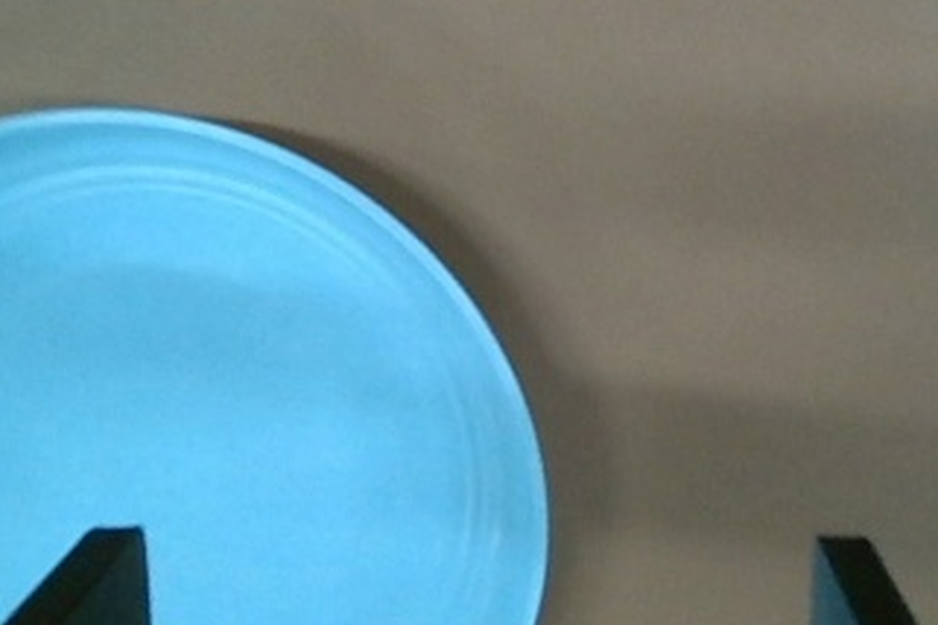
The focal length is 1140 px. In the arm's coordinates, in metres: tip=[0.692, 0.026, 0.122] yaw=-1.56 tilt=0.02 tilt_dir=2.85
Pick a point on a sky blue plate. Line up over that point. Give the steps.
Sky blue plate: at (124, 454)
Where the gripper would land: (520, 324)
Offset right in the image ≈ -0.098 m
Offset up in the image ≈ -0.031 m
Image right, in the arm's axes = (cos(yaw), sin(yaw)) = (cos(-1.56), sin(-1.56)) = (0.011, -1.000)
Image up, in the arm's axes = (-sin(yaw), cos(yaw)) = (1.000, 0.011)
Move = offset right × image right + offset up × image up = -0.098 × (0.011, -1.000) + (-0.031) × (1.000, 0.011) = (-0.032, 0.098) m
New position = tip + move = (0.692, 0.026) + (-0.032, 0.098) = (0.660, 0.124) m
Length of the move = √((-0.032)² + 0.098²) = 0.103 m
Lined up already (within 0.02 m)? 0.103 ≥ 0.02, so no
